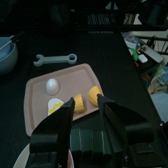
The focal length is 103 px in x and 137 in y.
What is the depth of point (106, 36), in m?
0.513
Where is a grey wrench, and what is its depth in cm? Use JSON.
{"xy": [56, 59], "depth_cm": 38.8}
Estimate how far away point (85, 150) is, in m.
0.203
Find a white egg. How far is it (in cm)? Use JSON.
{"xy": [52, 84], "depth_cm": 30.5}
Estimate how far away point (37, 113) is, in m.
0.279
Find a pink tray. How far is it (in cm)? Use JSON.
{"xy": [39, 98], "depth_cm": 30.4}
